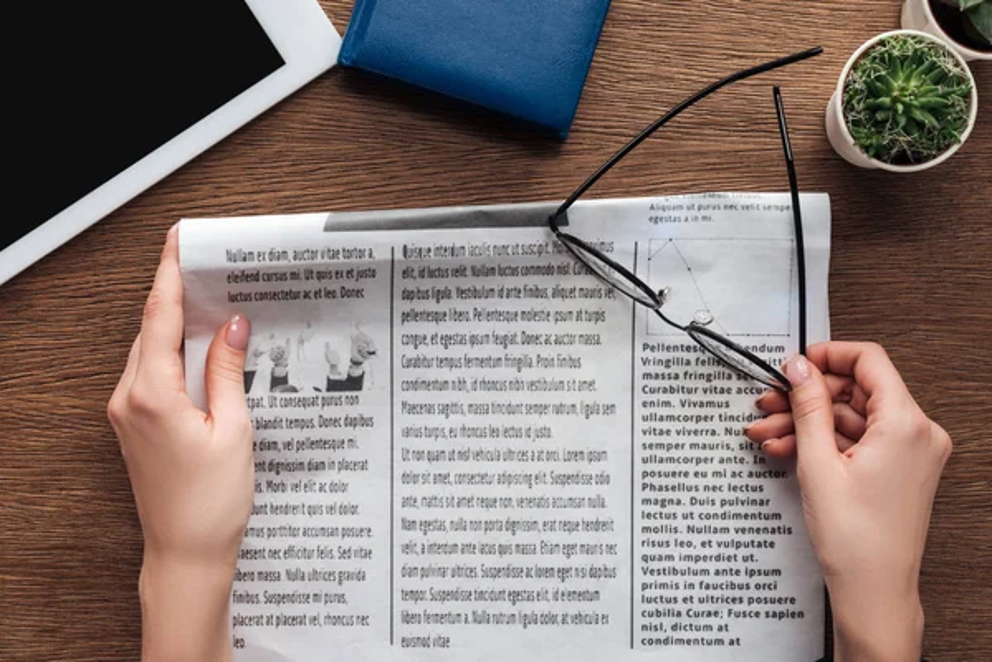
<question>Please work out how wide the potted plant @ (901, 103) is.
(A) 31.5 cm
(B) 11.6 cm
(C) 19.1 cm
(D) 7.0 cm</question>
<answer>D</answer>
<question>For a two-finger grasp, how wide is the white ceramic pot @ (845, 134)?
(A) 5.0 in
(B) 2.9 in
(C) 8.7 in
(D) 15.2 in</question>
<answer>B</answer>
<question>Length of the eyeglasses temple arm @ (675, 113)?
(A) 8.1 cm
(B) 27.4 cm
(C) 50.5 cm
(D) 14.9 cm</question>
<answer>D</answer>
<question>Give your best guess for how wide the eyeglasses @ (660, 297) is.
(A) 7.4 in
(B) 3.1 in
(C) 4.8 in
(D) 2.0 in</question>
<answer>C</answer>
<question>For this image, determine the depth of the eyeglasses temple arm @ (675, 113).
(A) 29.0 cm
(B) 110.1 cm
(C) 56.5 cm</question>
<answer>C</answer>
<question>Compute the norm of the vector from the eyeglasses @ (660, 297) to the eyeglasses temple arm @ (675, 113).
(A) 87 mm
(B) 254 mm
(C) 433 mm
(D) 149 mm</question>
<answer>A</answer>
